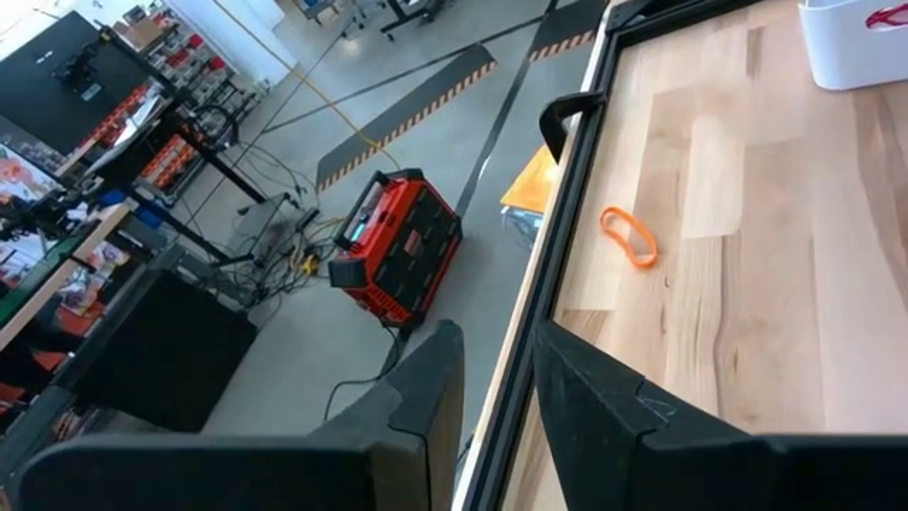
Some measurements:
Operator: What translation, sideways and vertical only, points the jaws at the white basket @ (856, 43)?
Robot: right 287 mm, up 91 mm
Operator: What's the forward offset of the white basket @ (856, 43) from the fingertips along the tool axis?
Robot: about 281 mm
